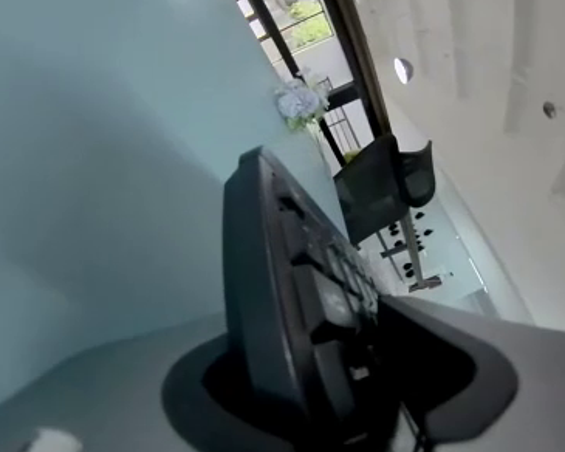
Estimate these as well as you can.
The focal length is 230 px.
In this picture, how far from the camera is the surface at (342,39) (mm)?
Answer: 510
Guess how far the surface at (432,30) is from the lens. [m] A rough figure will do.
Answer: 2.68
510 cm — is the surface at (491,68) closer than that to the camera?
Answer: yep
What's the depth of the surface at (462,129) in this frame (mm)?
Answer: 3286
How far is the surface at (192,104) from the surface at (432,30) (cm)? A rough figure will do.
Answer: 499
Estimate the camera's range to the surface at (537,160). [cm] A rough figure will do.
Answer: 208
